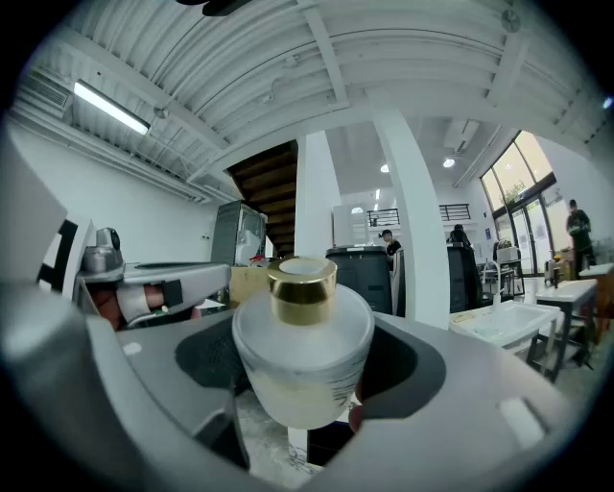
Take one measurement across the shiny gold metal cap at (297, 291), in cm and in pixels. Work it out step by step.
True span ~ 2.7 cm
Edges: (270, 291), (334, 291)
Span in pixels = 334 - 270 = 64 px
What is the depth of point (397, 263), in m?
1.332
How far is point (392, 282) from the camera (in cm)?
138.9
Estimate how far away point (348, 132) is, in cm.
392.0
